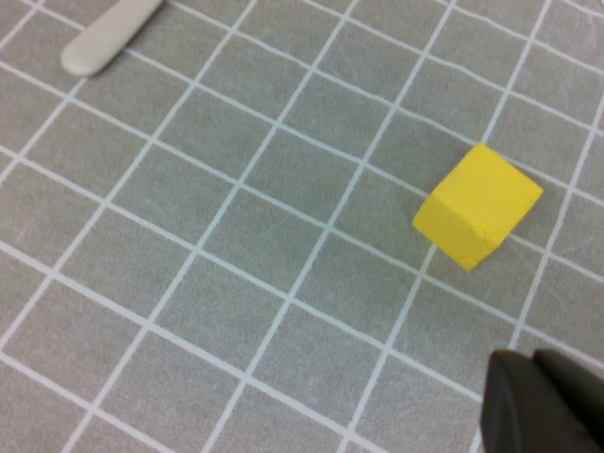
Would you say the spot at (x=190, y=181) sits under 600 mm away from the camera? yep
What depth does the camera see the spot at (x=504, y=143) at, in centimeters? 30 cm
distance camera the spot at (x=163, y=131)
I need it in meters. 0.28 m
